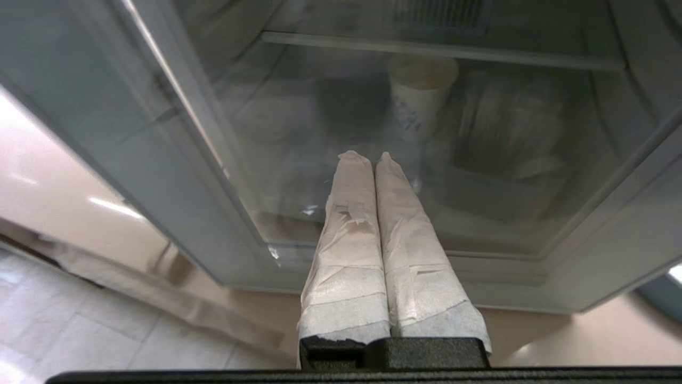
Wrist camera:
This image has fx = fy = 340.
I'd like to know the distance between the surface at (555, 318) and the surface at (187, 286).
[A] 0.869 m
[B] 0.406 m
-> B
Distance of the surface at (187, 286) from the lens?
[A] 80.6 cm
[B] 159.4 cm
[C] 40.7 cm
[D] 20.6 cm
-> C
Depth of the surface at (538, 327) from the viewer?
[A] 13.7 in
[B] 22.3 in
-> A
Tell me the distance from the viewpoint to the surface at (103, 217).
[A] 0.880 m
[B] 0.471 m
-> B
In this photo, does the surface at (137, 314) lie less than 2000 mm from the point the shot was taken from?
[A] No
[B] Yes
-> B
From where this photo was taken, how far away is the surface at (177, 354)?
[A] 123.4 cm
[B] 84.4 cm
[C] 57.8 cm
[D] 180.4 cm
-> A
